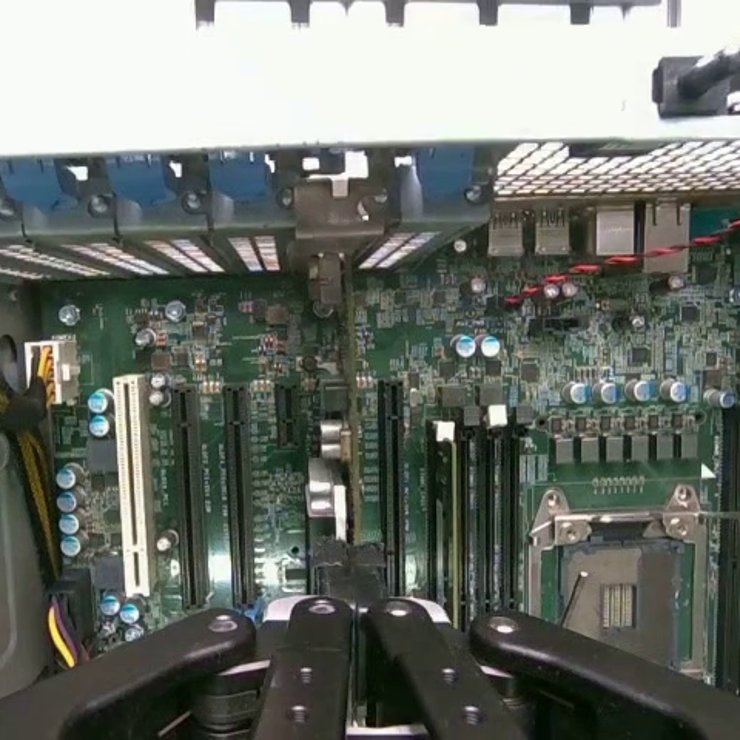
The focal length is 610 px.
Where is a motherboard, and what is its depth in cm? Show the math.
Location: (520, 450)
Endpoints: (61, 489), (722, 452)
Size in pixels = √((722 − 61)² + (489 − 452)²) = 662 px
Real size ≈ 27.2 cm
Distance = focal length × real size ÷ size in pixels = 610 × 27.2 ÷ 662 = 25.1 cm
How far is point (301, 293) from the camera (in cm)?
24.3
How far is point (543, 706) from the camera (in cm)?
9.5
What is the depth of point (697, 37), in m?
0.09
